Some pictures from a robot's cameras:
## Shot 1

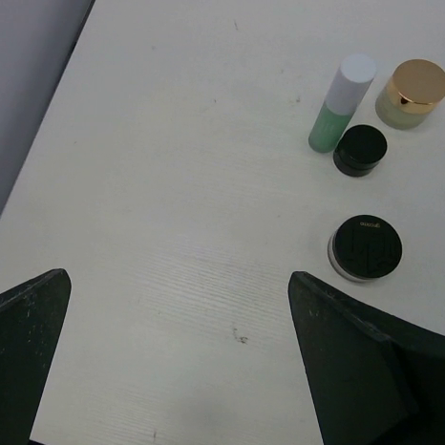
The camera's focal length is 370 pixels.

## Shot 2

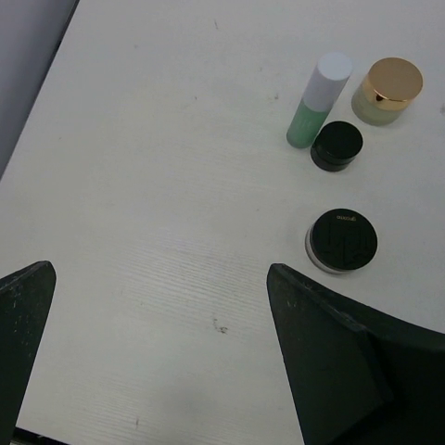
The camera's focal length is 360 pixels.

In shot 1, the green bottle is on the right.
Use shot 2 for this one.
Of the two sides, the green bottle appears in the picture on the right.
